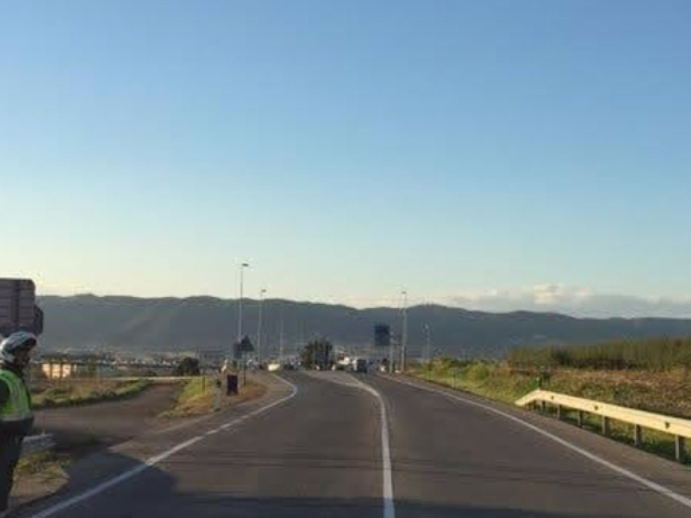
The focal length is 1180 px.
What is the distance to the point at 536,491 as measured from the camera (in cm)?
1438

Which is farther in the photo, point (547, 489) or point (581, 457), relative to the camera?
point (581, 457)

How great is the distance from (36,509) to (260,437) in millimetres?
11875

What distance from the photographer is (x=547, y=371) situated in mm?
68385

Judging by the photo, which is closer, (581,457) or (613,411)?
(581,457)

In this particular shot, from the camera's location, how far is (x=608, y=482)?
15.7 metres

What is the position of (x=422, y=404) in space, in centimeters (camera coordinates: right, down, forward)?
(271, 513, 4134)

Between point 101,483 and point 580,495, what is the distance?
599 centimetres

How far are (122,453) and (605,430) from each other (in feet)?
42.1

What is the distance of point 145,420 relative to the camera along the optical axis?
36625 mm

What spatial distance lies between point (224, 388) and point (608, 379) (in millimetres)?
19275

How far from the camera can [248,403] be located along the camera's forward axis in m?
44.1

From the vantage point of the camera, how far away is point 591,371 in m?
73.7

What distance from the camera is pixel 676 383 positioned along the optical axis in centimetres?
5440

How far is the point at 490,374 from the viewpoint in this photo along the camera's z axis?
240ft

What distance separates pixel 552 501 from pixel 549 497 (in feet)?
1.31

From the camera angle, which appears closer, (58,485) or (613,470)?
(58,485)

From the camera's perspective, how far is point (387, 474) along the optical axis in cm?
1655

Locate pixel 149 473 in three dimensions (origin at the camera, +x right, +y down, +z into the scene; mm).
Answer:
(-2721, 2978, 16424)

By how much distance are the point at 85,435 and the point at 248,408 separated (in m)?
13.8

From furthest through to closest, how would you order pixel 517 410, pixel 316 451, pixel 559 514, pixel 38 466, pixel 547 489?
pixel 517 410 > pixel 316 451 > pixel 38 466 > pixel 547 489 > pixel 559 514

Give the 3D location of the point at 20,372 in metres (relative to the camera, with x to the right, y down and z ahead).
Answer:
(-3.04, 1.07, 11.11)

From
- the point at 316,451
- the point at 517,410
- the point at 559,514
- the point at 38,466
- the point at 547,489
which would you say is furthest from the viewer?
the point at 517,410
